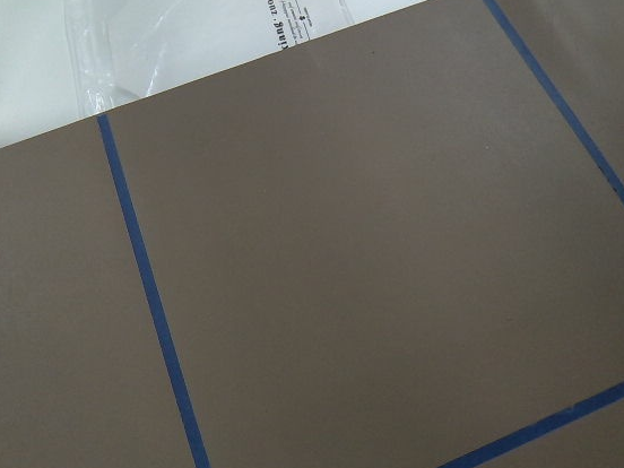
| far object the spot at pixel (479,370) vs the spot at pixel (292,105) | The spot at pixel (292,105) |
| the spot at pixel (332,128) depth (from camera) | 483 mm |
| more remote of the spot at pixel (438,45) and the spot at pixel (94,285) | The spot at pixel (438,45) |
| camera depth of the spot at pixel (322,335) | 414 mm |
